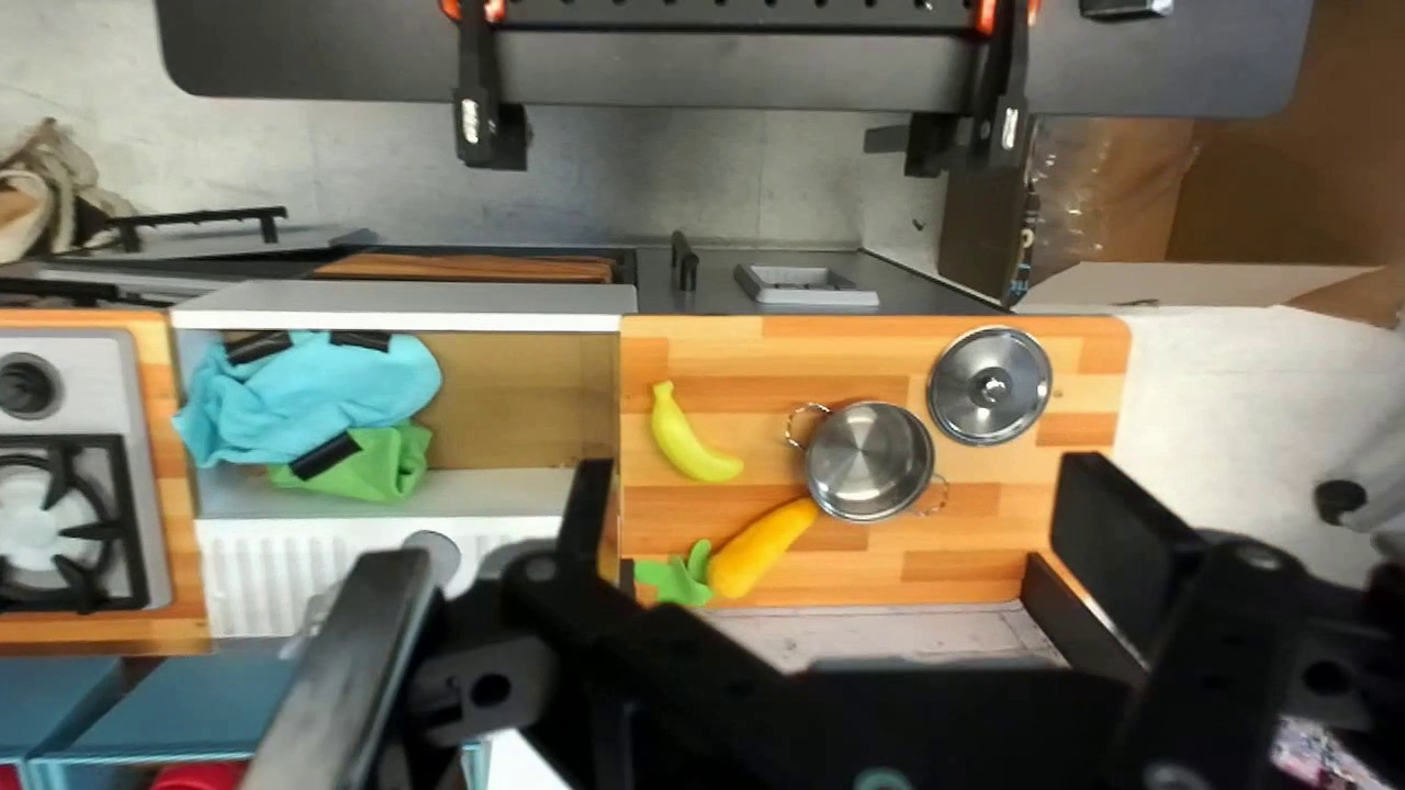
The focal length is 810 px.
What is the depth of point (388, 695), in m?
0.088
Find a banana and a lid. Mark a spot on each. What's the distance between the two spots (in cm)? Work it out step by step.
Banana: pixel (686, 439), depth ≈ 59.9 cm
Lid: pixel (966, 377), depth ≈ 62.2 cm
Difference across the image ≈ 22.1 cm
Depth difference = 62.2 − 59.9 = 2.3 cm
Distance = √(difference across the image² + depth difference²) = √(22.1² + 2.3²) = 22.2 cm
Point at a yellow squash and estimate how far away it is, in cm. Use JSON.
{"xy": [763, 548], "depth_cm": 63.1}
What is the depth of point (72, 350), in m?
0.604
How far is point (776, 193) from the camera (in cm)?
116.4
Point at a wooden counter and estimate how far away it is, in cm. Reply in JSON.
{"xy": [999, 565], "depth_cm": 67.7}
